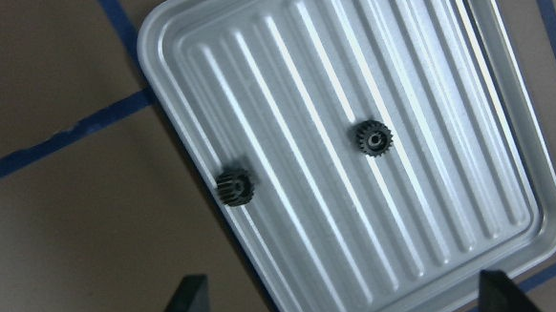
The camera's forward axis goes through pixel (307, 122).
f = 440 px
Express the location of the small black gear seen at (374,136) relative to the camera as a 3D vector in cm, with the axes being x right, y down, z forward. (4.2, 0.9, 27.7)
